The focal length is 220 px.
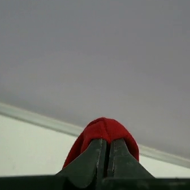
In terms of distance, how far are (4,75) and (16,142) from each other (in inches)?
7.11

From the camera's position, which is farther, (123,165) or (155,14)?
(155,14)

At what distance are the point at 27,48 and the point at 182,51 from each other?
0.33 m

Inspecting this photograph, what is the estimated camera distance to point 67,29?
45.1 cm

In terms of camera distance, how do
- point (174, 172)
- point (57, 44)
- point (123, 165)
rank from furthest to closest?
point (174, 172), point (57, 44), point (123, 165)

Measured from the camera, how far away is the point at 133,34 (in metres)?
0.43

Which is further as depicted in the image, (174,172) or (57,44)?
(174,172)

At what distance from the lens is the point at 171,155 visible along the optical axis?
0.74m

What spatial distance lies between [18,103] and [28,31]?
0.27 metres

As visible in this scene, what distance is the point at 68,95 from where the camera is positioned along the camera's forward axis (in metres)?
0.60

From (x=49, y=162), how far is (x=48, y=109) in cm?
15.3

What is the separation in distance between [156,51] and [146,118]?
23.1 cm

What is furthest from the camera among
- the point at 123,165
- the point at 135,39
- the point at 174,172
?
the point at 174,172

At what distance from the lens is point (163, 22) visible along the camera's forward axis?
1.306 ft

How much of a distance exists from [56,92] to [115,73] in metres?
0.18

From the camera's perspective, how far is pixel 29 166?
587mm

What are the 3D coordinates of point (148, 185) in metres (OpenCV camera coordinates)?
(0.008, 0.014, 0.032)

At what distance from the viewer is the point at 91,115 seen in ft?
2.14

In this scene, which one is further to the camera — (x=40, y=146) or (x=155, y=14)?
(x=40, y=146)

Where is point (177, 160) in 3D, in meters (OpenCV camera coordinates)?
(0.292, 0.230, 0.739)

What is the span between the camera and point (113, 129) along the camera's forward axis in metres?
0.13

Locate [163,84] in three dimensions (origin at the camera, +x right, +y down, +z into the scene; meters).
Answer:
(0.161, -0.025, 0.508)

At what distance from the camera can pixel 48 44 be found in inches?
19.17
